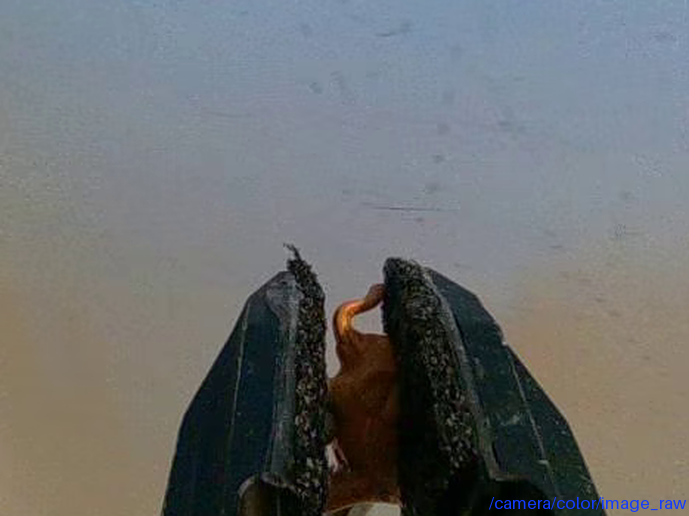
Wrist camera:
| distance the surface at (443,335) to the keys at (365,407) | 1.9 centimetres |
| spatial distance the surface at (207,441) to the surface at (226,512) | 1.0 centimetres |
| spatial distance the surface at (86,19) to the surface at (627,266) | 18.4 centimetres |
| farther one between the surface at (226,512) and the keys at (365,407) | The keys at (365,407) |
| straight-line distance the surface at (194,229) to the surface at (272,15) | 10.2 centimetres |
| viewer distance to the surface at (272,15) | 16.2 centimetres |
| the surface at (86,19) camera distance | 18.8 centimetres |
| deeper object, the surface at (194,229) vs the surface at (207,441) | The surface at (194,229) |
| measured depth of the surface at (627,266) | 17.2 centimetres |
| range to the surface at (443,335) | 8.8 centimetres |
